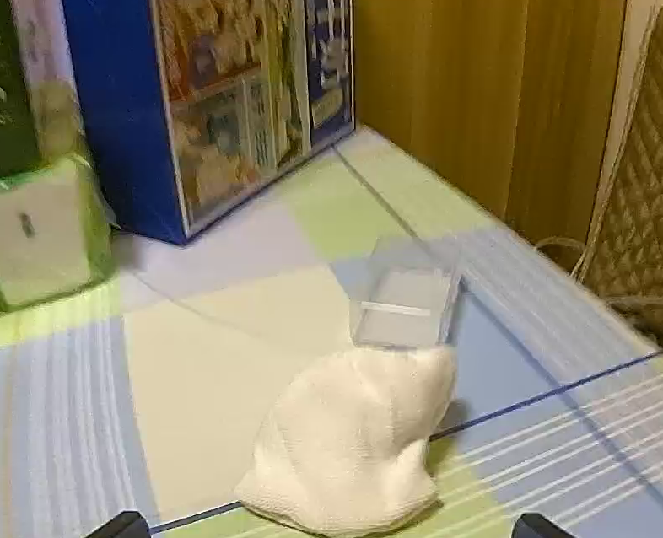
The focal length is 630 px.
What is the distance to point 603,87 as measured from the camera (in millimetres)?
883

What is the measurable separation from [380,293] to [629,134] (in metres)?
0.586

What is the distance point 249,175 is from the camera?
0.525m

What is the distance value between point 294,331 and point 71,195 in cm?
17.5

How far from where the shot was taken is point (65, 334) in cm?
38.8

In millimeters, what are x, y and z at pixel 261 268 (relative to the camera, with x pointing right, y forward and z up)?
(-50, 448, 1)

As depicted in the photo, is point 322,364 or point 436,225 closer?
point 322,364

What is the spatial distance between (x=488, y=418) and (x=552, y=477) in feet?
0.163

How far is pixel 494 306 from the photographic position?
1.328ft

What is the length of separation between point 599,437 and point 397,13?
54.4 centimetres

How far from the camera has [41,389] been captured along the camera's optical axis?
343 mm

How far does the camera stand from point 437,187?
557mm

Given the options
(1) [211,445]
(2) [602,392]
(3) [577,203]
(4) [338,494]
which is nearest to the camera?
(4) [338,494]

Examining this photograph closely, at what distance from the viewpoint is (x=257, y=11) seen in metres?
0.478

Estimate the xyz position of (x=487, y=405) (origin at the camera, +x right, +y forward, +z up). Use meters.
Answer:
(0.084, 0.328, -0.072)

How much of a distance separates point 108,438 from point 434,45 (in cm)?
60.2

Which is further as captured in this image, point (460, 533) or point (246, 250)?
point (246, 250)

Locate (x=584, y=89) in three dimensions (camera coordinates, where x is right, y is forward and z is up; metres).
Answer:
(0.378, 0.875, 0.282)

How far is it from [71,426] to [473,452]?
0.708 feet

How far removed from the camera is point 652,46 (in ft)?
2.402

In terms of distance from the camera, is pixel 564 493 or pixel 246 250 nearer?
pixel 564 493

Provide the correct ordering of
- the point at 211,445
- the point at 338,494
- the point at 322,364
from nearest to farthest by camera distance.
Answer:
the point at 338,494, the point at 322,364, the point at 211,445

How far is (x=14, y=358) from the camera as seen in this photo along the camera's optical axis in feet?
1.203
